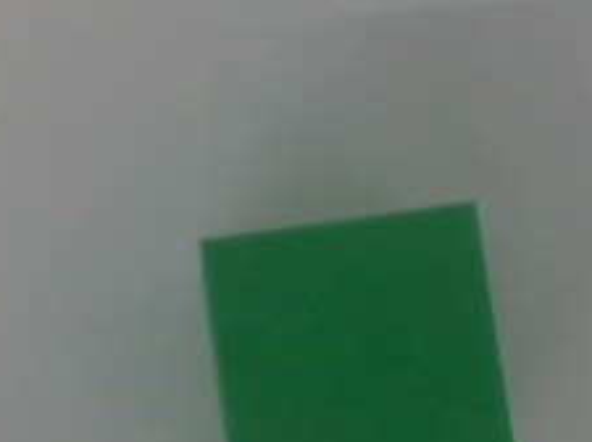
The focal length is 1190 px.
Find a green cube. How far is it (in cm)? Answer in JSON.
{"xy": [351, 324], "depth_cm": 20.2}
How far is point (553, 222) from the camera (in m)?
0.26
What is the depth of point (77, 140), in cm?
25.5
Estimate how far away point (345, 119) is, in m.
0.26
